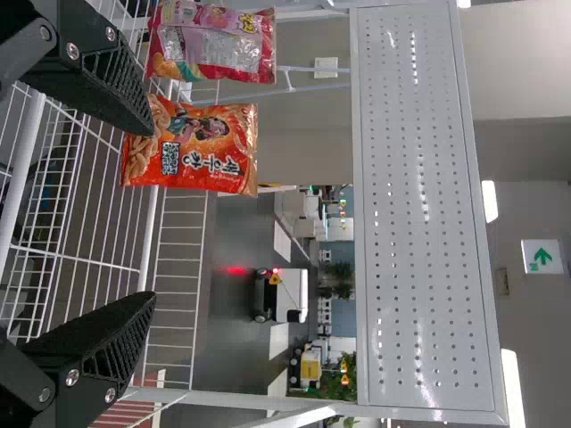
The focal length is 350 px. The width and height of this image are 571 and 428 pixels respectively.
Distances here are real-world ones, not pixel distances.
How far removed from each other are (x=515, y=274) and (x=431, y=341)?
2.229 m

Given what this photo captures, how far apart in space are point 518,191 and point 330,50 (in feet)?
5.302

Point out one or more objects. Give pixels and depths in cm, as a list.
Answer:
- perforated white panel (420, 214): 53.9 cm

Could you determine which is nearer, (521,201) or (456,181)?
(456,181)

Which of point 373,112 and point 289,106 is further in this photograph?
point 289,106

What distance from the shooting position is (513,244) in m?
2.330

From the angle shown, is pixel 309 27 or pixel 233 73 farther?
pixel 309 27

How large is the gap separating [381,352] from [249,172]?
1.120ft

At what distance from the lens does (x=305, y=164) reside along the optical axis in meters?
2.116

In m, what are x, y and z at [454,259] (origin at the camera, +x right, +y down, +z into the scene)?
(0.244, 0.070, 0.517)

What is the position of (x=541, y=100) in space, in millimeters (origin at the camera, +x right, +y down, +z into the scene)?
(1150, -512, 1591)

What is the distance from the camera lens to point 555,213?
229.6 centimetres

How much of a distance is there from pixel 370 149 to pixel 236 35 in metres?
0.301

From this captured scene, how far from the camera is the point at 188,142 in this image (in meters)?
0.552

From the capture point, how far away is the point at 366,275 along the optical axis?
0.524m

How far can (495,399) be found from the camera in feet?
1.527

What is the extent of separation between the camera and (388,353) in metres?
0.494

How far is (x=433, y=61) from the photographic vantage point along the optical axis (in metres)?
0.605
